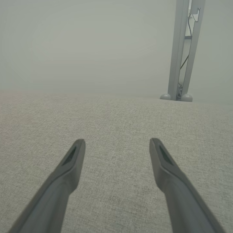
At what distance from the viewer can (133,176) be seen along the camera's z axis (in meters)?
0.175

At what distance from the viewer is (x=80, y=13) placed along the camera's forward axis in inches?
22.02

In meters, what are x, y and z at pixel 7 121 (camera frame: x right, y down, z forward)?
(-0.208, 0.010, 0.300)

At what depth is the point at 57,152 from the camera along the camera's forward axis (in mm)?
217

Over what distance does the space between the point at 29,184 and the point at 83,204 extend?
0.073 metres

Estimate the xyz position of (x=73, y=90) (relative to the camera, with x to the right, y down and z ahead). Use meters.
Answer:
(-0.201, -0.117, 0.744)

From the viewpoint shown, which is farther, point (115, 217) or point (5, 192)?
point (5, 192)

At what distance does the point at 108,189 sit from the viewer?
0.540 ft

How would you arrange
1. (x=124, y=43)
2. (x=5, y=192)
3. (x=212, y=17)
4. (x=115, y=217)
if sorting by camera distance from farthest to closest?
(x=124, y=43) > (x=212, y=17) > (x=5, y=192) > (x=115, y=217)

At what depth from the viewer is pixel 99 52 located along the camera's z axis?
612 millimetres

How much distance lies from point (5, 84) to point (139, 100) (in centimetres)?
82.4

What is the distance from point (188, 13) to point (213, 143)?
0.432m

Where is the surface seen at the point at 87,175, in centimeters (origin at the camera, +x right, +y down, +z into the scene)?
(-3.4, 6.9, 18.1)

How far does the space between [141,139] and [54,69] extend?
0.621 m

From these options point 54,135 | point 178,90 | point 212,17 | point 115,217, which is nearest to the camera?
point 115,217

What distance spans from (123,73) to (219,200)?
54.8 centimetres

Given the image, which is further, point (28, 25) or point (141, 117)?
point (28, 25)

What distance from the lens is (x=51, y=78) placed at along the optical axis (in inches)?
29.37

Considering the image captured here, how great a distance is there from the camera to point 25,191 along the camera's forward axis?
0.171 metres

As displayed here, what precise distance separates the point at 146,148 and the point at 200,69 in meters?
0.459

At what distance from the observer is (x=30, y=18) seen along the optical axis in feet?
2.025

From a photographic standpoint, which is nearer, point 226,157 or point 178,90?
point 226,157

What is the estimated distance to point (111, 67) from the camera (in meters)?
0.631
